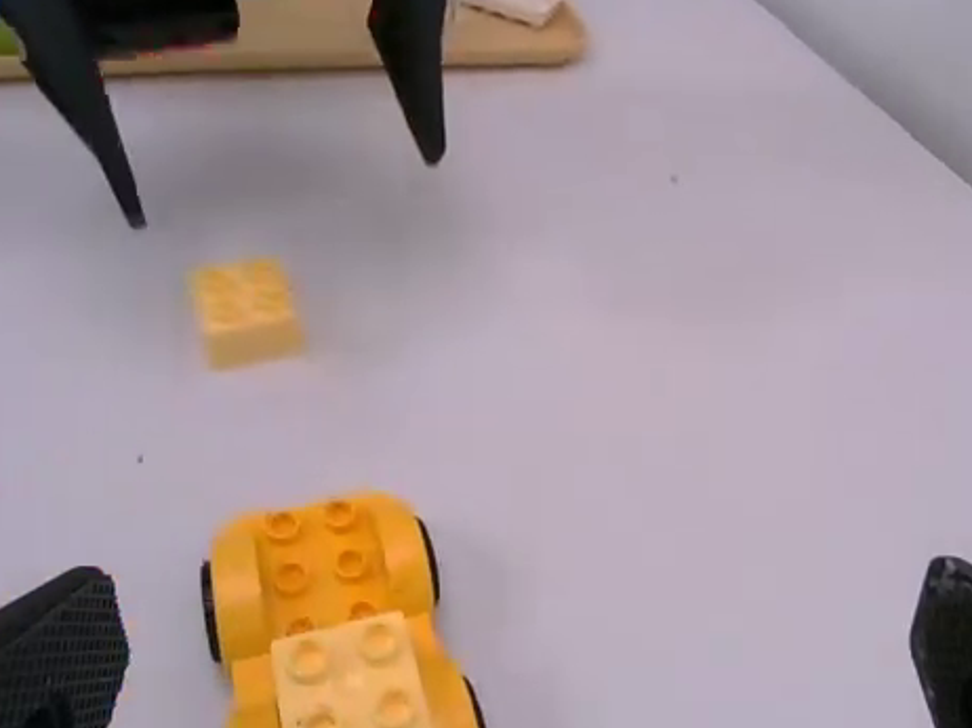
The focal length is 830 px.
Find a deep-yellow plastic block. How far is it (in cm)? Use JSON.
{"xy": [243, 301], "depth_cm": 29.4}
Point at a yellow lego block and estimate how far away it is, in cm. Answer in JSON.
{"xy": [354, 718], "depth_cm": 18.0}
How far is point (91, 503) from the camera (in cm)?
25.2
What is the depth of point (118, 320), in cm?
30.8
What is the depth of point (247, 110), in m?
0.423
